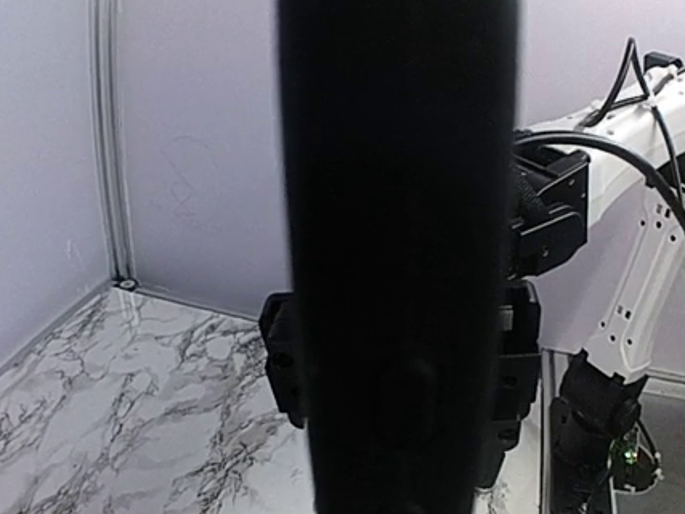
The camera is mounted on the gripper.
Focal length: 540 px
Operator: Which object has the greater depth, point [241, 269] or point [560, 60]?
Robot: Point [241, 269].
Operator: Give me the depth of point [106, 241].
Robot: Approx. 891 millimetres.
Operator: What depth does the camera see point [602, 444] at?
Robot: Approx. 525 millimetres.
Operator: Point [178, 347]: how much farther than point [146, 503]?
Robot: Approx. 239 millimetres.
Operator: Depth of point [98, 362] from the viewer?
Robot: Approx. 689 millimetres.
Operator: From point [98, 362], how far is point [106, 241]?
Robot: Approx. 275 millimetres.
Operator: In three-dimensional space, how far apart are point [560, 60] and point [241, 269]?
Robot: Approx. 571 millimetres.
